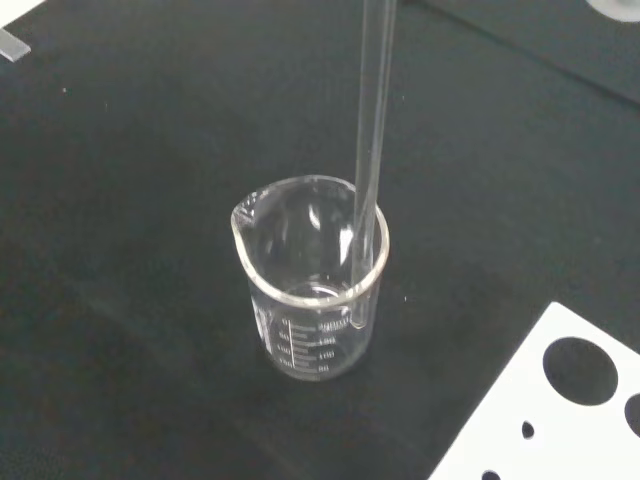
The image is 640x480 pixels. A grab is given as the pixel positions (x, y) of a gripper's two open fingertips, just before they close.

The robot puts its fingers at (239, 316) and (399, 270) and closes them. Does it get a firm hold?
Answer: Yes

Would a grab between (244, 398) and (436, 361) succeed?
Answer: No

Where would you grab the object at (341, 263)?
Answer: [[214, 270], [402, 266]]

